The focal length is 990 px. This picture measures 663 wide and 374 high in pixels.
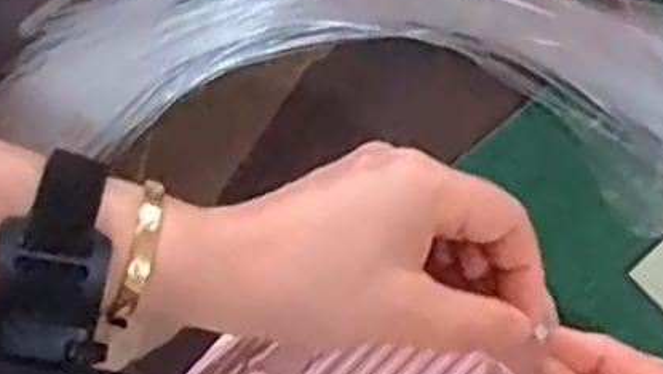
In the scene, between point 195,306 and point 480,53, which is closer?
point 195,306

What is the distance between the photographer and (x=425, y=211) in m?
0.334

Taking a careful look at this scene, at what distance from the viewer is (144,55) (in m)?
0.446

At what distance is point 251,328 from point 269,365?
1.90 inches

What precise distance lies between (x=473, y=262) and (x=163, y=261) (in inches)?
4.71

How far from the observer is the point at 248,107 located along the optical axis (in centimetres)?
45.4

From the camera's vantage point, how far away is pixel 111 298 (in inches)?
12.50

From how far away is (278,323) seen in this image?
0.329m

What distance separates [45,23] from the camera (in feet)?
1.438

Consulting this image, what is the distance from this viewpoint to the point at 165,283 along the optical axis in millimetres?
318

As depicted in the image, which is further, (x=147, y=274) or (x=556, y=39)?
(x=556, y=39)

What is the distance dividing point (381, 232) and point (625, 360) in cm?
9.0

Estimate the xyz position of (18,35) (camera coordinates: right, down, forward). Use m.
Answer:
(-0.137, -0.066, 0.417)

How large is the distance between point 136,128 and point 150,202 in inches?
4.81

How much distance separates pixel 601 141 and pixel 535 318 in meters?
0.121

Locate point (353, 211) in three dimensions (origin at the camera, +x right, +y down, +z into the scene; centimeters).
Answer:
(0.7, 0.8, 33.2)

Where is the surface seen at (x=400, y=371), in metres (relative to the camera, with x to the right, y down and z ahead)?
(0.024, 0.067, 0.375)

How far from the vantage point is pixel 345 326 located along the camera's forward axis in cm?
33.3

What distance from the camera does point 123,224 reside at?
12.41 inches

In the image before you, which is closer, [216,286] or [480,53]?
[216,286]

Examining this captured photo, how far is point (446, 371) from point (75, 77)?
20.5 cm
